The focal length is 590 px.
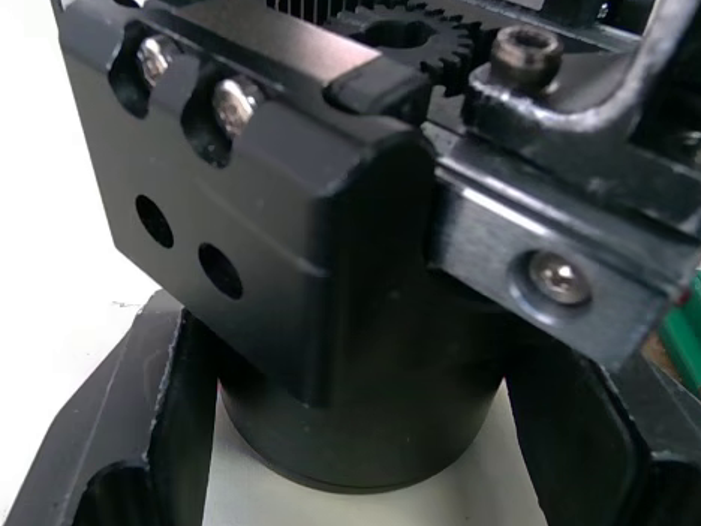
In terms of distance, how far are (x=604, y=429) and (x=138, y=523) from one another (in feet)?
0.164

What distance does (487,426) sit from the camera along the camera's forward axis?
0.102 metres

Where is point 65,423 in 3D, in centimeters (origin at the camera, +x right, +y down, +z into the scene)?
(-3.0, 1.7, 6.1)

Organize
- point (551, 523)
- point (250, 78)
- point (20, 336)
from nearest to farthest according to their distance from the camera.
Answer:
point (250, 78)
point (551, 523)
point (20, 336)

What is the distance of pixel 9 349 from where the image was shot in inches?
4.00

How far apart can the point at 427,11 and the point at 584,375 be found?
0.045m

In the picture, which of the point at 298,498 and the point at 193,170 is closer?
the point at 193,170

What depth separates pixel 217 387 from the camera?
8.5 centimetres

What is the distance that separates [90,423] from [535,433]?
5.5 cm

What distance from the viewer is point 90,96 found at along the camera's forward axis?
0.060 meters

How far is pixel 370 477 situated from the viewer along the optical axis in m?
0.087

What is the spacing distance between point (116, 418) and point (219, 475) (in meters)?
0.035

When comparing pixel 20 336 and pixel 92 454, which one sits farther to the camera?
pixel 20 336

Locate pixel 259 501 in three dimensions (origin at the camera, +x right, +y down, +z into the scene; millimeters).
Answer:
(-14, 36, 90)

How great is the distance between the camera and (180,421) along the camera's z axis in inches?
2.56

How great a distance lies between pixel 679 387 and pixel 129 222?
6.4 centimetres

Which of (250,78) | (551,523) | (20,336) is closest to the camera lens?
(250,78)

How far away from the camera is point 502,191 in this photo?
0.052 m

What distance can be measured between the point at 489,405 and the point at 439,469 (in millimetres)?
16

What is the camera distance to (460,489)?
9.5 centimetres

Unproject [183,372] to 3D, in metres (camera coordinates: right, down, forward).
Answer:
(-0.019, 0.012, 0.066)

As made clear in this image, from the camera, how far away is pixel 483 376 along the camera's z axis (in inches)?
3.11

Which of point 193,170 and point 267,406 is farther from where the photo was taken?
point 267,406
